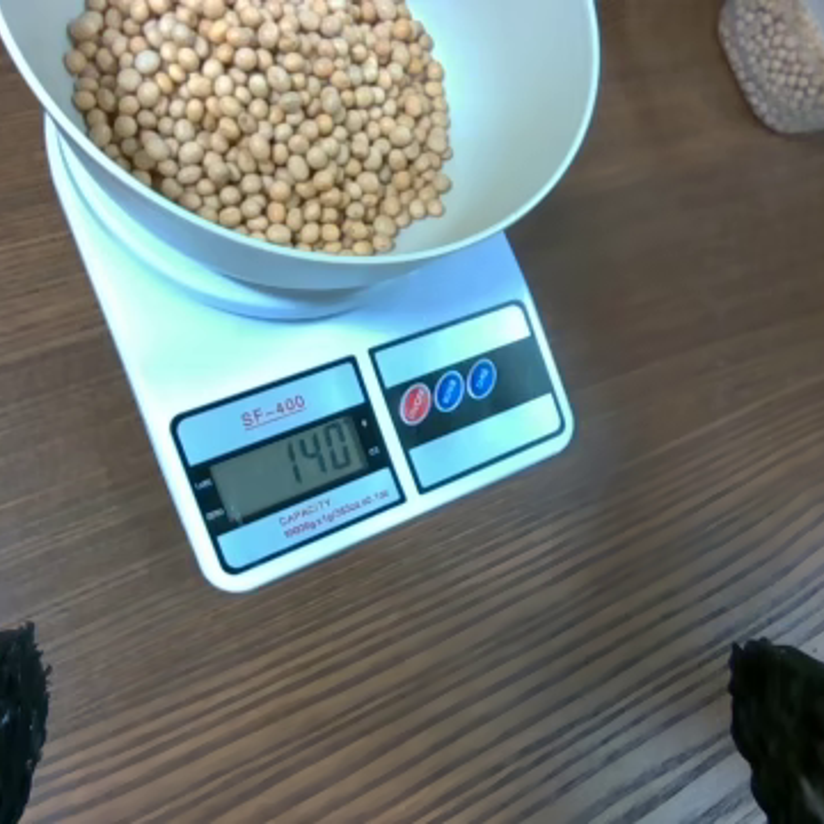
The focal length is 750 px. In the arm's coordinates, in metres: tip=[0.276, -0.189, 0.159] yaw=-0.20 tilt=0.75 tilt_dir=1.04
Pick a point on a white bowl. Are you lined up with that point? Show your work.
White bowl: pixel (513, 44)
Going straight down, the gripper lands at: (256, 624)
Error right in the picture ~ 0.067 m
Error up in the picture ~ 0.193 m
Picture right, in the arm's axes = (cos(yaw), sin(yaw)) = (cos(-0.20), sin(-0.20)) = (0.980, -0.199)
Picture up, in the arm's axes = (-sin(yaw), cos(yaw)) = (0.199, 0.980)
Move = error right * picture right + error up * picture up = 0.067 * (0.980, -0.199) + 0.193 * (0.199, 0.980) = (0.104, 0.176) m
Target = tip + move = (0.276, -0.189) + (0.104, 0.176) = (0.380, -0.013) m
Distance to move = sqrt(0.104**2 + 0.176**2) = 0.204 m
Lined up (within 0.02 m)? 0.204 >= 0.02, so no
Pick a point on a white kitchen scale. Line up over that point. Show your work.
White kitchen scale: pixel (346, 403)
Going straight down, the gripper lands at: (256, 624)
Error right in the picture ~ 0.025 m
Error up in the picture ~ 0.077 m
Picture right, in the arm's axes = (cos(yaw), sin(yaw)) = (cos(-0.20), sin(-0.20)) = (0.980, -0.199)
Picture up, in the arm's axes = (-sin(yaw), cos(yaw)) = (0.199, 0.980)
Move = error right * picture right + error up * picture up = 0.025 * (0.980, -0.199) + 0.077 * (0.199, 0.980) = (0.040, 0.070) m
Target = tip + move = (0.276, -0.189) + (0.040, 0.070) = (0.316, -0.119) m
Distance to move = sqrt(0.040**2 + 0.070**2) = 0.081 m
Lined up before moving (within 0.02 m)? 0.081 >= 0.02, so no
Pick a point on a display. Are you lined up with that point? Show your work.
Display: pixel (296, 465)
Going straight down, the gripper lands at: (256, 624)
Error right in the picture ~ 0.008 m
Error up in the picture ~ 0.054 m
Picture right, in the arm's axes = (cos(yaw), sin(yaw)) = (cos(-0.20), sin(-0.20)) = (0.980, -0.199)
Picture up, in the arm's axes = (-sin(yaw), cos(yaw)) = (0.199, 0.980)
Move = error right * picture right + error up * picture up = 0.008 * (0.980, -0.199) + 0.054 * (0.199, 0.980) = (0.019, 0.051) m
Target = tip + move = (0.276, -0.189) + (0.019, 0.051) = (0.295, -0.138) m
Distance to move = sqrt(0.019**2 + 0.051**2) = 0.054 m
Lined up (within 0.02 m)? 0.054 >= 0.02, so no
